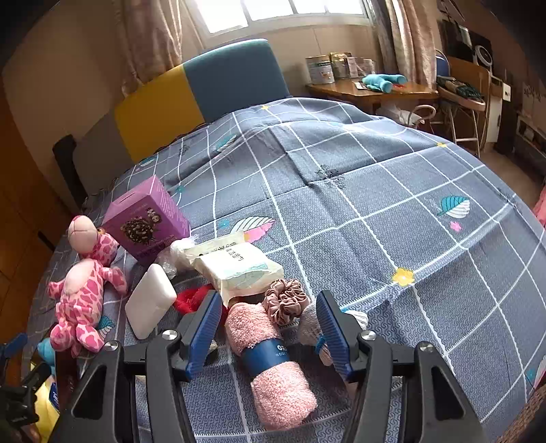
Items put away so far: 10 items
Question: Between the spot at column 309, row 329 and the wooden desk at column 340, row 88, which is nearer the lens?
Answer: The spot at column 309, row 329.

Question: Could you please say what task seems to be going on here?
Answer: The gripper seems to be picking up or sorting items on a bed.

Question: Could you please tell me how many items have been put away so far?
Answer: 10 items

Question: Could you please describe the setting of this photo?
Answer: It is a bedroom with a window and curtains at the back.

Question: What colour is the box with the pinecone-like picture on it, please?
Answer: Purple

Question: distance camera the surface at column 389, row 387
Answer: Approx. 0.05 m.

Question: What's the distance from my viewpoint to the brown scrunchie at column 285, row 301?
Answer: Approx. 0.17 m.

